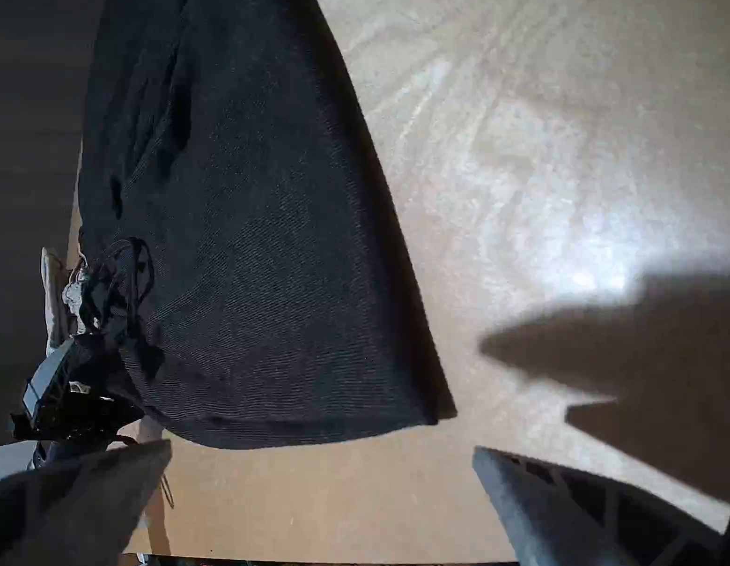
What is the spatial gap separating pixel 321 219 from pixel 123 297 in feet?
1.10

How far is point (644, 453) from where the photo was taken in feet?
0.39

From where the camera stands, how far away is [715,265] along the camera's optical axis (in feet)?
0.34

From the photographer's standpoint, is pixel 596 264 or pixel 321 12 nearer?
pixel 596 264

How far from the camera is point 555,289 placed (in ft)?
0.45

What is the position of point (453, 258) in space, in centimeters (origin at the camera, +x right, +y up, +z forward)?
(3.1, 0.9, 16.2)

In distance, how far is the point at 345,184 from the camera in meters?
0.18

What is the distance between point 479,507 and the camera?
0.16 metres

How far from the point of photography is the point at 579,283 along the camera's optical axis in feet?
0.43

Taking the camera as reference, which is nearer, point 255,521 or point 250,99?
point 250,99

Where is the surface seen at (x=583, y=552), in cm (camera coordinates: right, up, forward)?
(3.6, -4.3, 6.9)

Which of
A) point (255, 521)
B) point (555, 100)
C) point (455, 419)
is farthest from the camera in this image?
point (255, 521)

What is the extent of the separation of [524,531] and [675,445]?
0.06 m

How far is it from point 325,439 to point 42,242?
5.663ft

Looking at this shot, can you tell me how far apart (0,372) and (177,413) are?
8.214ft

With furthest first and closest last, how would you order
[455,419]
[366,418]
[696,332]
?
[366,418] > [455,419] > [696,332]

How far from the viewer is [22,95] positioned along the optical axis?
1.01 metres

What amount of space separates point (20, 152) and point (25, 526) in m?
1.47

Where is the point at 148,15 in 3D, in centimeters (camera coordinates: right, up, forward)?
(-16.5, 21.1, 32.9)

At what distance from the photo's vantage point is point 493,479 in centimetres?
9.9

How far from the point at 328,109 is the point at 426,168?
0.05 meters

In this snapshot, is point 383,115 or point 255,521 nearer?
point 383,115

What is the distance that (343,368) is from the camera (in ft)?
0.62
